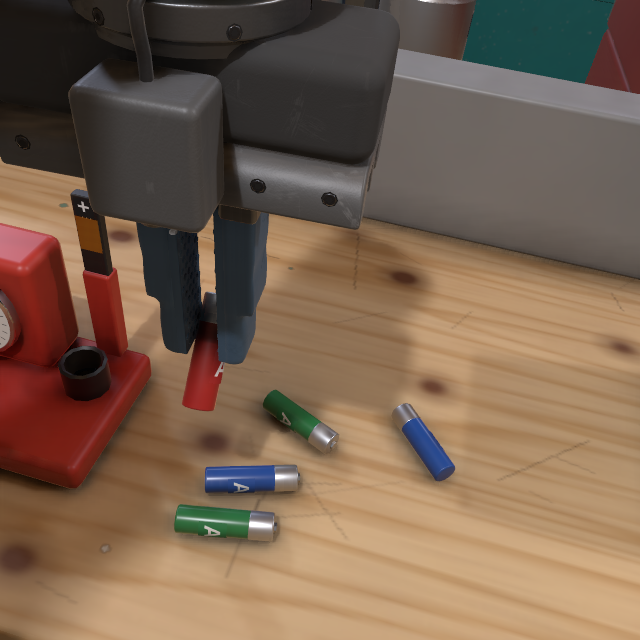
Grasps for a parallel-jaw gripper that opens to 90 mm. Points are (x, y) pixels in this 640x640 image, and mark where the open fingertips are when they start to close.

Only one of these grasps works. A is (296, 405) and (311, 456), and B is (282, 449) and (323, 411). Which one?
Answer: B

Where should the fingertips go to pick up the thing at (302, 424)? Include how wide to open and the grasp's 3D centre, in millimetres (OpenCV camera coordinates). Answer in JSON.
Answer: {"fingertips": [[278, 444], [318, 409]], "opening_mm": 36, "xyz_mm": [-12, 63, 364]}

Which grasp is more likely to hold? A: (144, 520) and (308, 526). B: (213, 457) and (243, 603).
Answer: A

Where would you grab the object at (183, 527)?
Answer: [[151, 526], [300, 529]]

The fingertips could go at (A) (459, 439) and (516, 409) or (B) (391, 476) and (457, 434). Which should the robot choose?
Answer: B

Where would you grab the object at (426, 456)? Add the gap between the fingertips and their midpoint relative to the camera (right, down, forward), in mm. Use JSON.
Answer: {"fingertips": [[394, 455], [444, 435]], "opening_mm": 36, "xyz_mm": [59, 74, 362]}

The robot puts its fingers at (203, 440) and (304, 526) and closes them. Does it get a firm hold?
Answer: No

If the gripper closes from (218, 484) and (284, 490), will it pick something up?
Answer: No

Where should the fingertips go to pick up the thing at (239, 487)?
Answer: [[175, 475], [328, 488]]

